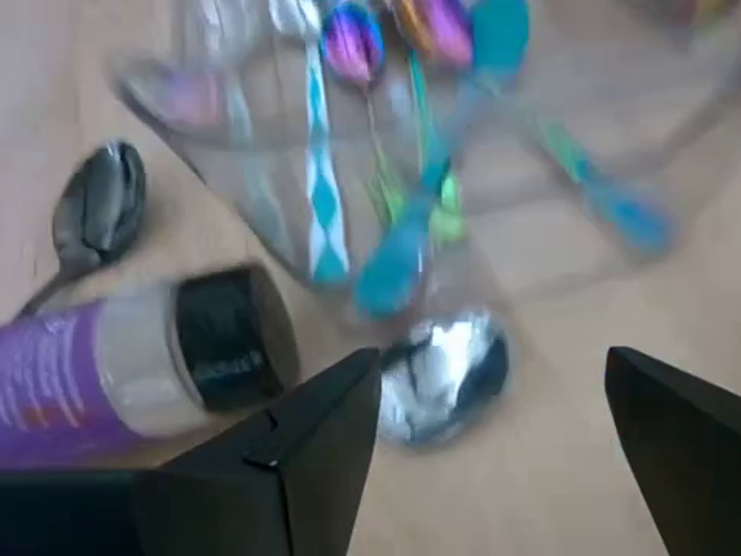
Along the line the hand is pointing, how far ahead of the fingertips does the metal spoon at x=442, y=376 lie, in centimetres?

5.3 centimetres

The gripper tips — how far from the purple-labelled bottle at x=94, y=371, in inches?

4.3 inches

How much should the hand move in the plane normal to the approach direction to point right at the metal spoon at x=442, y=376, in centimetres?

left 1.1 centimetres and down 3.6 centimetres

